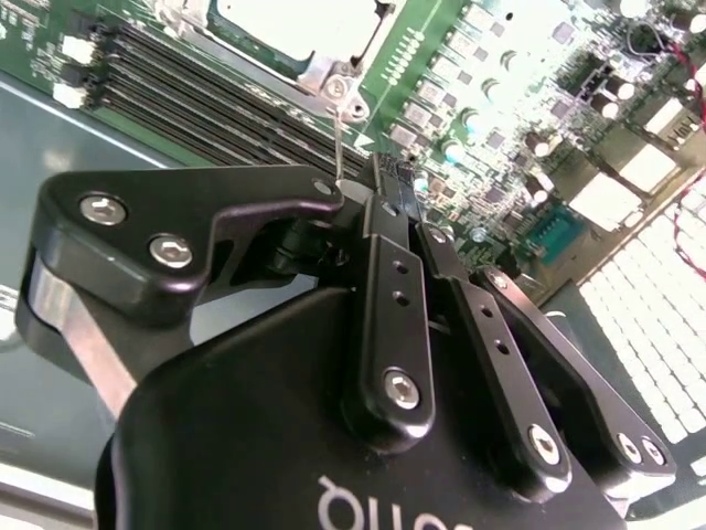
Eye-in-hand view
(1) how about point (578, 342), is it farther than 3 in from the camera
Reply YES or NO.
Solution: YES.
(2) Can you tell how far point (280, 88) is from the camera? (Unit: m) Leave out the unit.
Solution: 0.186
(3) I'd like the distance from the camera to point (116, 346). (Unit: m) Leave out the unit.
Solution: 0.068
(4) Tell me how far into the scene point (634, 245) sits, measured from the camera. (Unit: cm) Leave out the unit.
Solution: 17.4
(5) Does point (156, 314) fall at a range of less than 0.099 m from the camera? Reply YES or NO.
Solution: YES.
